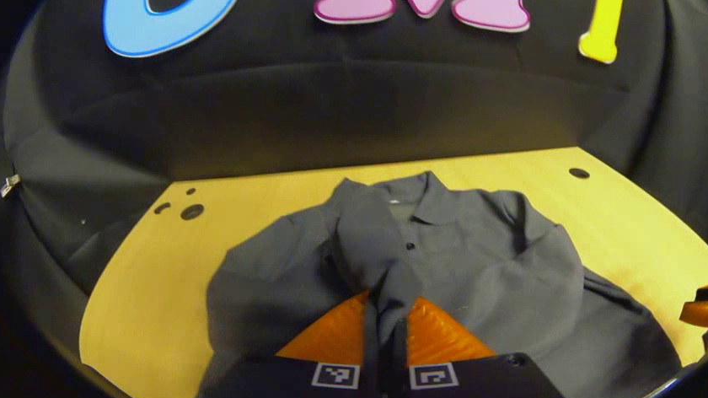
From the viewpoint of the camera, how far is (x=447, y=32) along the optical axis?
0.33 m

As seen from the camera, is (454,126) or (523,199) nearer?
(523,199)

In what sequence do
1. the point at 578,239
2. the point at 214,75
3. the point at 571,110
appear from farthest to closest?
1. the point at 571,110
2. the point at 214,75
3. the point at 578,239

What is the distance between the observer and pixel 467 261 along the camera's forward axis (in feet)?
0.99

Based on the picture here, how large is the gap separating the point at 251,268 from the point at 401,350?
0.27m

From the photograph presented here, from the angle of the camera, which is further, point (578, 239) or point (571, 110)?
point (571, 110)

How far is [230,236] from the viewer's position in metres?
0.41

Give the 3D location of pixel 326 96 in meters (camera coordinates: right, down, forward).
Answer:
(-0.049, -0.191, 0.417)

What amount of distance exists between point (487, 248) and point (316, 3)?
45.3 centimetres

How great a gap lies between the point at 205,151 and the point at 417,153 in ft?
1.45

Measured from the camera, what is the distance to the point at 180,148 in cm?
48.2

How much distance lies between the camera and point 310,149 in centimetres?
51.1

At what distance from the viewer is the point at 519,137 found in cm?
50.1

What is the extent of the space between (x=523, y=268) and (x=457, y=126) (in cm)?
33.3

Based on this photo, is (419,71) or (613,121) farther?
(613,121)

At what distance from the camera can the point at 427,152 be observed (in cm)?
52.7

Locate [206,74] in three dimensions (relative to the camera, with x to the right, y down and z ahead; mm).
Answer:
(-256, -223, 357)

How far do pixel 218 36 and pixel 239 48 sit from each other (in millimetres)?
45

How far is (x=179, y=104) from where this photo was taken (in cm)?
39.6

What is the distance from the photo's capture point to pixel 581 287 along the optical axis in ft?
0.67

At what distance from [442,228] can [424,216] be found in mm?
35

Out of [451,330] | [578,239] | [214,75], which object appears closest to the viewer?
[451,330]

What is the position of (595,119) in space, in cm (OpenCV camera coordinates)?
(60.6, -21.4, 44.9)
